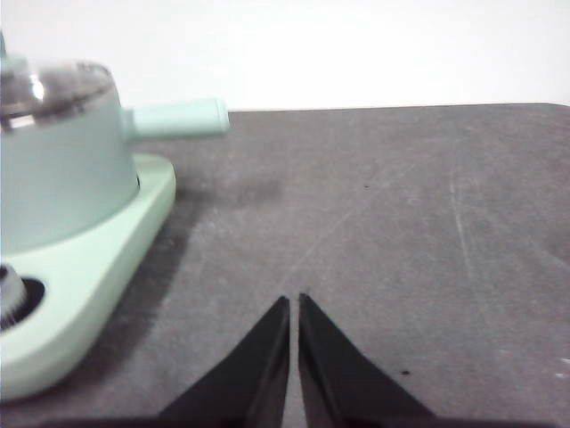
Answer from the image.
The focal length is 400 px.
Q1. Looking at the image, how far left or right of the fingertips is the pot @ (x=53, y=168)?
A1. Left 6.1 inches.

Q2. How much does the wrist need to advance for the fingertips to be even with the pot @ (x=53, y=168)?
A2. Approx. 6.0 inches.

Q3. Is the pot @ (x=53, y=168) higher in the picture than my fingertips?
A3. Yes.

